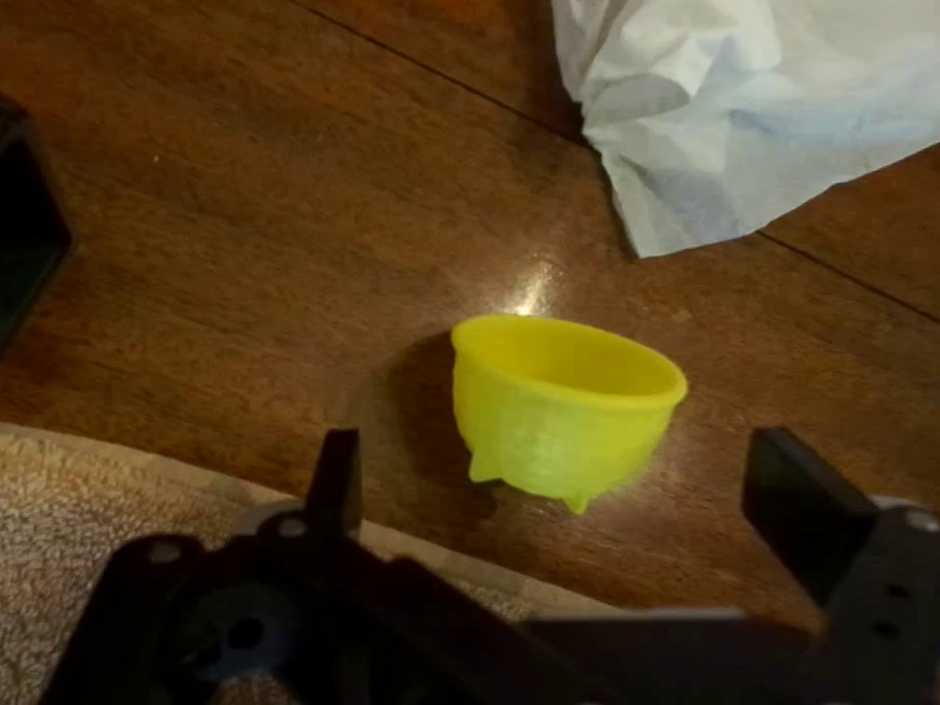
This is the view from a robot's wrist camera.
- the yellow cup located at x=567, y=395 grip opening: 50 mm
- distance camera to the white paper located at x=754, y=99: 226 mm
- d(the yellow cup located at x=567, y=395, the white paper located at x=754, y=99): 134 mm
